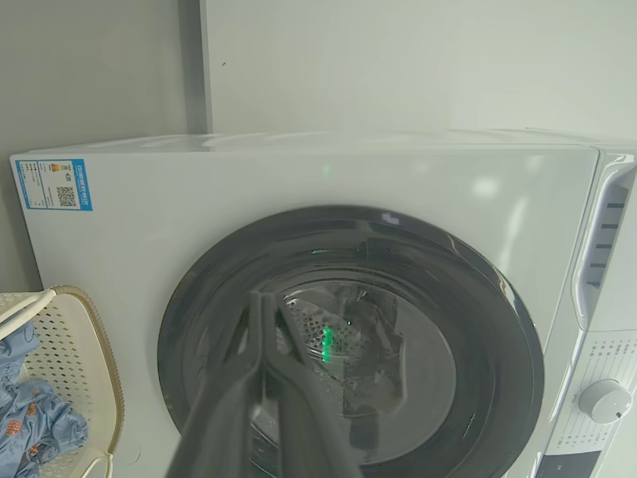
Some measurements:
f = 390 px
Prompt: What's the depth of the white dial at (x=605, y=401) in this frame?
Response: 18.2in

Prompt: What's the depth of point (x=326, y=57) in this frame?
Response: 31.0in

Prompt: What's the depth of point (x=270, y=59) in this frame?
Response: 31.0in

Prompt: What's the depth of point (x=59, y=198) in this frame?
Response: 15.8in

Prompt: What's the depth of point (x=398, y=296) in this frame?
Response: 17.6in

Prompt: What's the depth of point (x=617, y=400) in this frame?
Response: 18.3in

